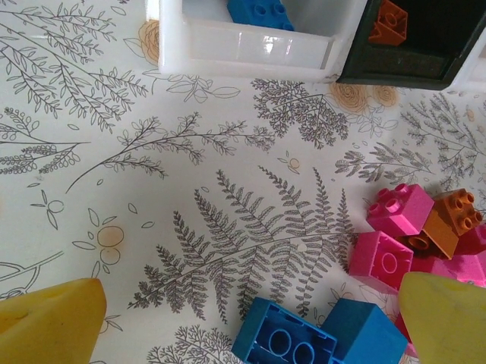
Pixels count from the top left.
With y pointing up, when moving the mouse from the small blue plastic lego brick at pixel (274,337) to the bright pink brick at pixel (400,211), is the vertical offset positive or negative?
positive
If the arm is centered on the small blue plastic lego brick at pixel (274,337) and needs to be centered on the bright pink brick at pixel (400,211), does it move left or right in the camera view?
right
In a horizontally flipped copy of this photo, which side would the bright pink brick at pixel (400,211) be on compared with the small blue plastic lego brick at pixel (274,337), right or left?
left
